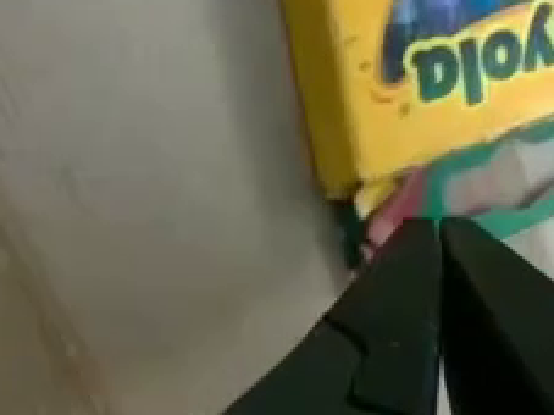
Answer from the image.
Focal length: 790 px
<question>From the camera, how far is point (352,360)? [cm]</question>
<answer>approximately 6.8 centimeters</answer>
<question>Guess how far point (430,318) is from the lens. [cm]</question>
<answer>approximately 7.5 centimeters</answer>
<question>How far off is point (1,347) from whoever took this picture? [cm]</question>
<answer>approximately 9.3 centimeters</answer>
<question>More than 20 centimeters between the camera and point (159,35)?</question>
<answer>nope</answer>
<question>Give the depth of point (225,206) relative to the camera. [cm]</question>
<answer>approximately 10.3 centimeters</answer>
<question>What is the true 3D distance from point (225,206) to point (157,1)? [cm]</question>
<answer>approximately 2.7 centimeters</answer>
<question>Where along the depth axis is point (250,352), counting from the camera? [cm]</question>
<answer>approximately 10.6 centimeters</answer>
<question>If I'm looking through this camera, how far away is point (157,1)? [cm]</question>
<answer>approximately 9.6 centimeters</answer>
